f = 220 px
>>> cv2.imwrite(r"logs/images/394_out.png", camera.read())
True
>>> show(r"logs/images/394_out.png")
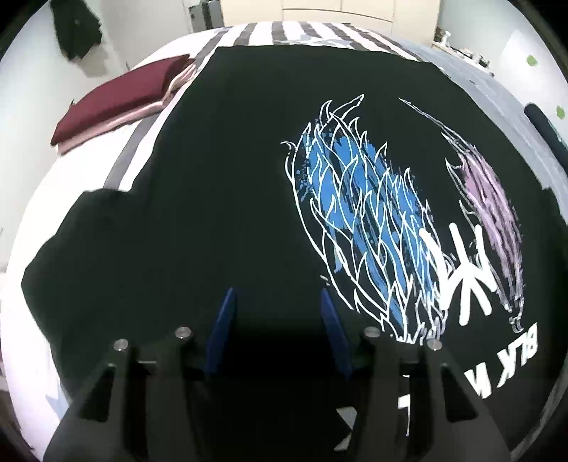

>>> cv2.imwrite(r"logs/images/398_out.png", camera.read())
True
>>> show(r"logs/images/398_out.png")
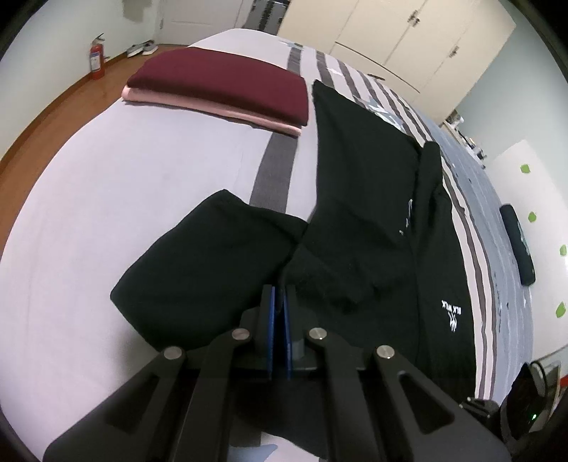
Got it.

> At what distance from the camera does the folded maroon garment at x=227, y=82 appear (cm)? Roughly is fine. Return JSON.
{"estimate_cm": 25}
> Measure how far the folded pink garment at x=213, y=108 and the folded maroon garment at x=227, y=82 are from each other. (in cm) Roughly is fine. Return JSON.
{"estimate_cm": 4}
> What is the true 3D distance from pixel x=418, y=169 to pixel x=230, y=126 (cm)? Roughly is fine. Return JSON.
{"estimate_cm": 40}
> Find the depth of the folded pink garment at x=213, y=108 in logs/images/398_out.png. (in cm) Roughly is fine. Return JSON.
{"estimate_cm": 26}
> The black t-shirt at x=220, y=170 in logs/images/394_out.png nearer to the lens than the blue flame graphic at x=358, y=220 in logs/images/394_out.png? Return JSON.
{"estimate": false}
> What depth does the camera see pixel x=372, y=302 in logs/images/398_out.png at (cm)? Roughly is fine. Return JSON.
{"estimate_cm": 20}
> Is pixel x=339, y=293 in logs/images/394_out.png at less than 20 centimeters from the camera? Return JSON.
{"estimate": true}
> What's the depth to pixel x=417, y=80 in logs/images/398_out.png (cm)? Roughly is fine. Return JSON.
{"estimate_cm": 108}
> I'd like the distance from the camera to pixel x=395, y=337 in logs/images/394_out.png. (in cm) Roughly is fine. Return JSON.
{"estimate_cm": 10}
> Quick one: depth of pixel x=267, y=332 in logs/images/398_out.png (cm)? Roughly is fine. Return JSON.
{"estimate_cm": 8}
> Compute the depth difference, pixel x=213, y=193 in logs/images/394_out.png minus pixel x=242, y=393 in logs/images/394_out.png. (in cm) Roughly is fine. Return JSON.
{"estimate_cm": 6}
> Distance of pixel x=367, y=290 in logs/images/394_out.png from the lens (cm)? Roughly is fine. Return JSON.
{"estimate_cm": 11}
